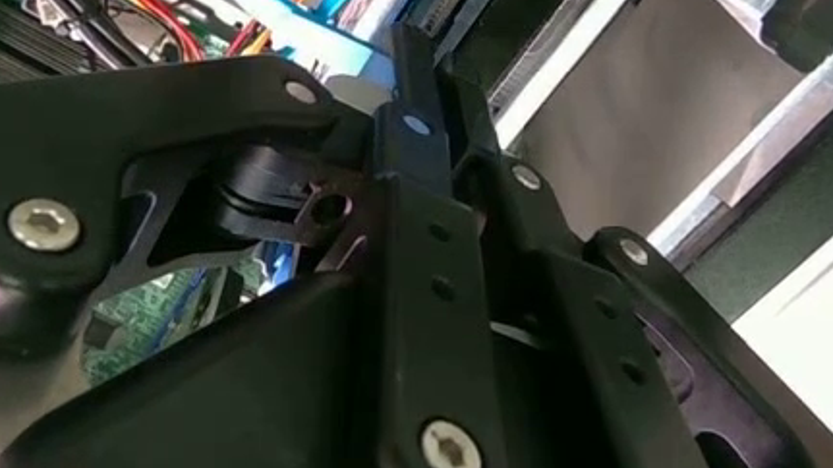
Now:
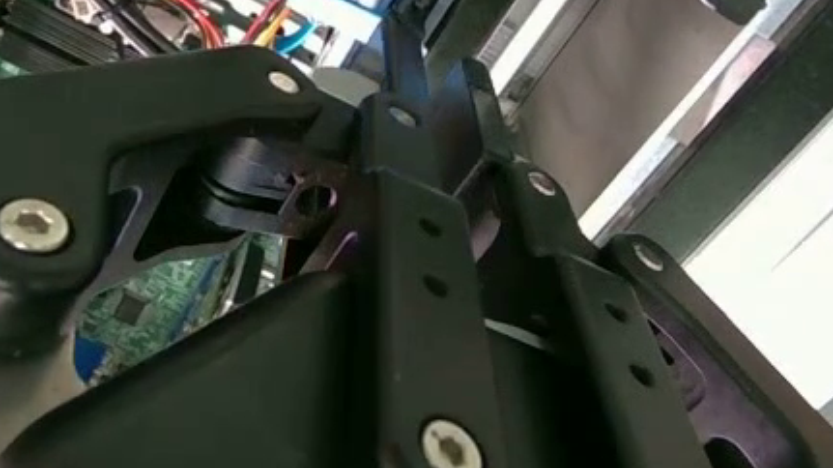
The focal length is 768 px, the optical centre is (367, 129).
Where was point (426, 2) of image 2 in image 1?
[435, 31]
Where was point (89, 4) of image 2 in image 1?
[56, 10]
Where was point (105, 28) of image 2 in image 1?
[74, 36]
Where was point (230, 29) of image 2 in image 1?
[213, 40]
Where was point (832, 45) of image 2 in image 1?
out of view
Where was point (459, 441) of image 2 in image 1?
on the gripper
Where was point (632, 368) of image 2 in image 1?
on the gripper
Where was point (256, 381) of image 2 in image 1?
on the gripper
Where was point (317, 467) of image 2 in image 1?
on the gripper
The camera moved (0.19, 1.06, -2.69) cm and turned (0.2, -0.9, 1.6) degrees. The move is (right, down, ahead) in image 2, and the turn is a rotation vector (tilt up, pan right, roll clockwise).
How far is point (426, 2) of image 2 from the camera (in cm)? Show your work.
Match in image 1: (435, 31)
Lens distortion: small
Without the rotation = (435, 31) rotated by (-0.2, 0.9, -1.6) degrees = (444, 32)
Parallax in y = 32 - 2 = 30 px
Pixels from centre = 32 - 129 = -97 px
Depth = (focal length * move down - pixels from centre * move ahead) / parallax = (768 * 1.06 - (-97) * (-2.69)) / 30 = (814.08 - 260.93) / 30 = 553.15 / 30 = 18.4 cm
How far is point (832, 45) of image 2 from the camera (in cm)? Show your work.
Match in image 1: out of view, so can't triangulate
Estimated depth: about 16.8 cm
